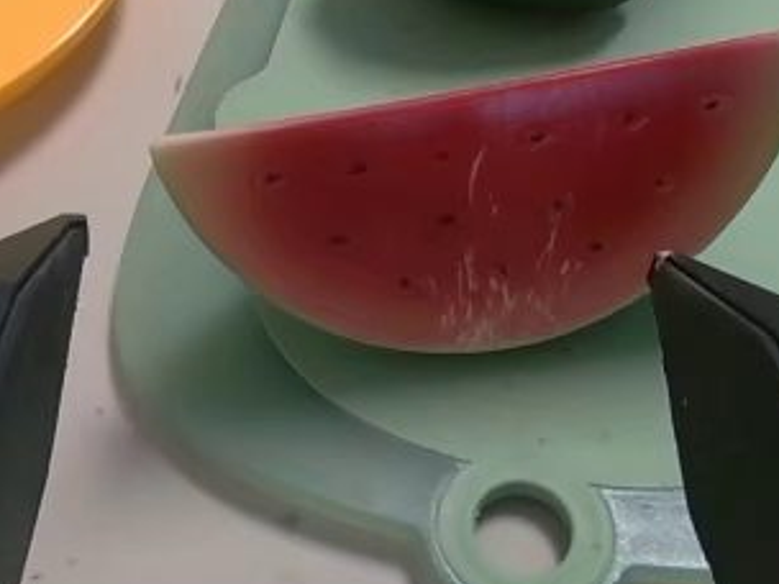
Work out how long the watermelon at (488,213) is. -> 9.9 cm
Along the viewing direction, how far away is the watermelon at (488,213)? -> 18.1 cm
